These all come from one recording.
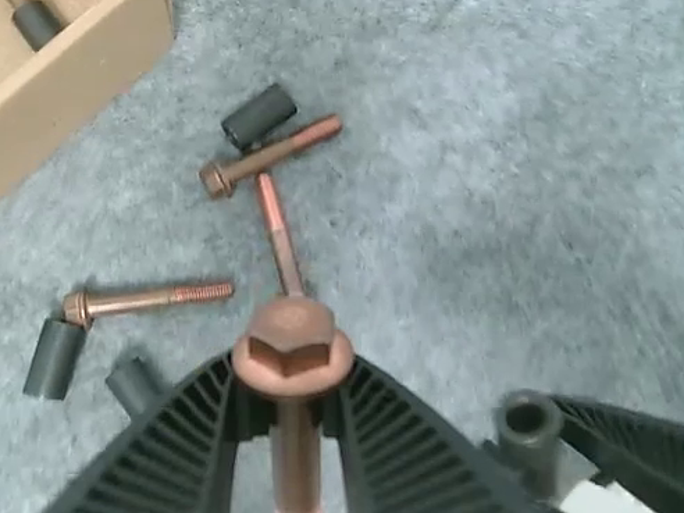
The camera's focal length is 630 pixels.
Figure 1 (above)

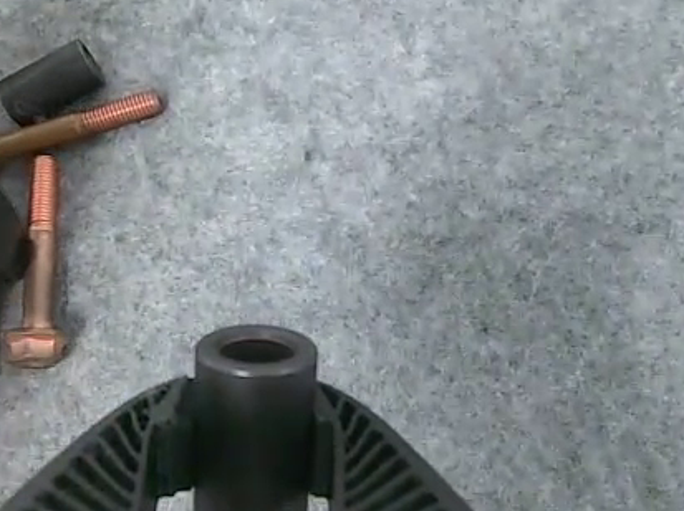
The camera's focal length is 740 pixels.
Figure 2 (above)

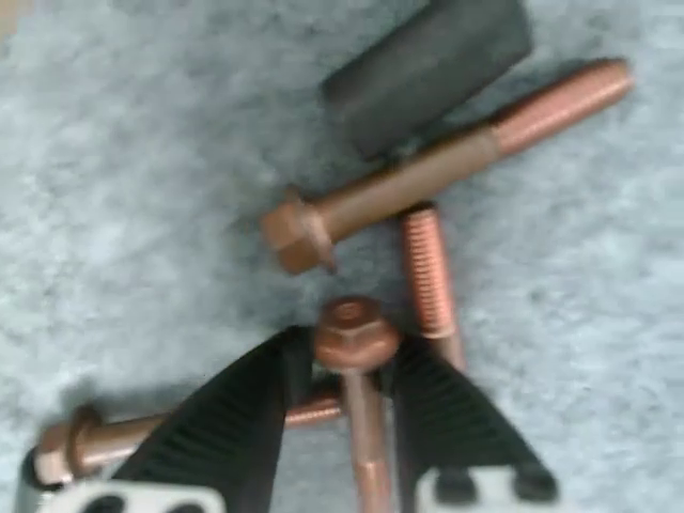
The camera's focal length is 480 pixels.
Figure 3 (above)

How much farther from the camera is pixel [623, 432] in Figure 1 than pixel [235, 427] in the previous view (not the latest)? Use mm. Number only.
80
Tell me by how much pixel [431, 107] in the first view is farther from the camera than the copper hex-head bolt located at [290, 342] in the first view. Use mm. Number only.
220
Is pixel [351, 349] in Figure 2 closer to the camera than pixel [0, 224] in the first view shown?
Yep
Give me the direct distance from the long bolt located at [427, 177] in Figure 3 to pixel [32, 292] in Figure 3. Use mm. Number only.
96
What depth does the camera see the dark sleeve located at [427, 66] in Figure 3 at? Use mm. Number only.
81
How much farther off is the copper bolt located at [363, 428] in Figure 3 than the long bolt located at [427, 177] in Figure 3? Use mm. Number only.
24
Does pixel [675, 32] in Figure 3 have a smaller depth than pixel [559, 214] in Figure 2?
Yep
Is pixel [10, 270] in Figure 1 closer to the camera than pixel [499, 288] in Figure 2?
Nope
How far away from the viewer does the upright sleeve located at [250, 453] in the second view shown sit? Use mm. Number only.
107
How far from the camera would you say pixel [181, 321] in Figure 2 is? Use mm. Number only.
245
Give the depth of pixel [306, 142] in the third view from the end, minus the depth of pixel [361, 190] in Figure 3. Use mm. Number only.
215
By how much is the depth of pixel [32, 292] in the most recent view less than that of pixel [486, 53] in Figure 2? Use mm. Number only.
148
